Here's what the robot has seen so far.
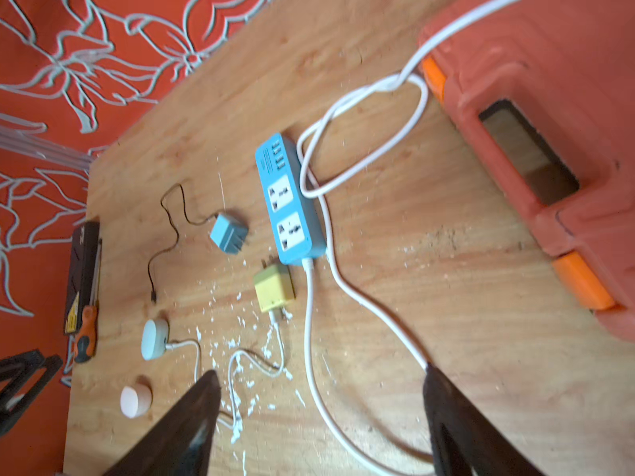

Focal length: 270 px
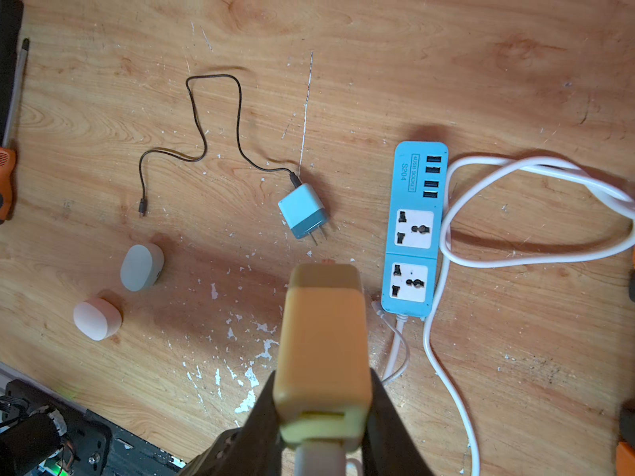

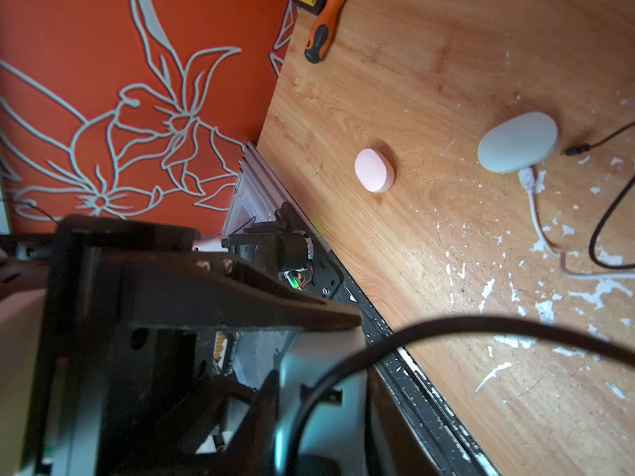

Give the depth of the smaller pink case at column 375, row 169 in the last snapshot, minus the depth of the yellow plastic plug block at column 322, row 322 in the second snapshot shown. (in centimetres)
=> 26.8 centimeters
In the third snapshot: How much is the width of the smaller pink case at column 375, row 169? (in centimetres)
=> About 4.5 centimeters
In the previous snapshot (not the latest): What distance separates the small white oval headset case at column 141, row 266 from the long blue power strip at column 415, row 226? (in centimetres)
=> About 33.4 centimeters
